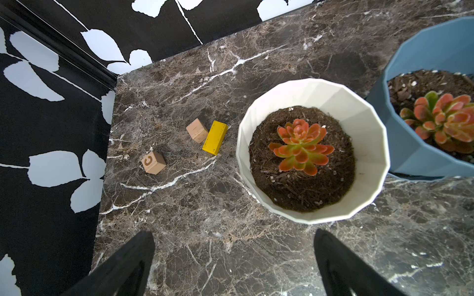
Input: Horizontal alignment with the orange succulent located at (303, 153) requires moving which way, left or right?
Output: right
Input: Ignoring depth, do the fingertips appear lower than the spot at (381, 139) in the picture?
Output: yes
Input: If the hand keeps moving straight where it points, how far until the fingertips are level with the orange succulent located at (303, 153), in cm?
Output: 9.2 centimetres
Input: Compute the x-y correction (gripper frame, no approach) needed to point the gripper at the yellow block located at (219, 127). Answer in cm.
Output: 2.5 centimetres left and 3.1 centimetres down
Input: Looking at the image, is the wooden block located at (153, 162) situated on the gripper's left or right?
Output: left
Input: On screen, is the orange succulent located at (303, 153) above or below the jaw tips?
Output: above
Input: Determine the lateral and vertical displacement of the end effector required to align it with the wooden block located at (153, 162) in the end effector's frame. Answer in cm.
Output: 15.2 centimetres left and 8.7 centimetres down
